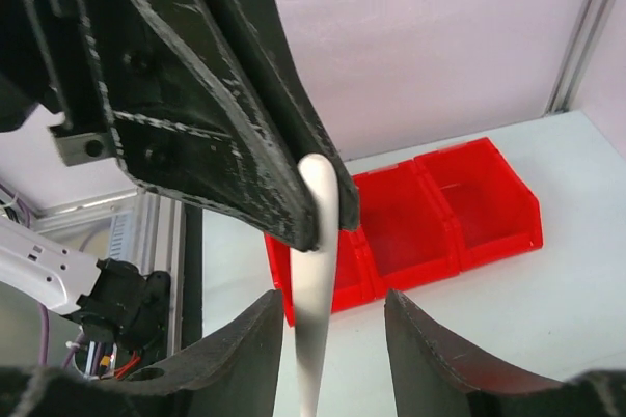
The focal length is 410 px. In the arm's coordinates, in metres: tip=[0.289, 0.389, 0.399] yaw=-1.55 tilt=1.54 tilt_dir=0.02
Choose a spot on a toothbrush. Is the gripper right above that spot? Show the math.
Toothbrush: at (313, 269)
Going straight down, the gripper lands at: (333, 297)
Error right in the image ≈ -0.002 m
Error up in the image ≈ -0.007 m (measured in the arm's xy plane; from this camera angle, the point appears above the landing spot)
Image right, in the arm's axes = (cos(yaw), sin(yaw)) = (cos(-1.55), sin(-1.55)) = (0.021, -1.000)
Image up, in the arm's axes = (-sin(yaw), cos(yaw)) = (1.000, 0.021)
Move = error right × image right + error up × image up = -0.002 × (0.021, -1.000) + (-0.007) × (1.000, 0.021) = (-0.007, 0.002) m
New position = tip + move = (0.289, 0.389) + (-0.007, 0.002) = (0.282, 0.391) m
Length of the move = √((-0.007)² + 0.002²) = 0.007 m
Lined up (within 0.02 m)? 0.007 < 0.02, so yes
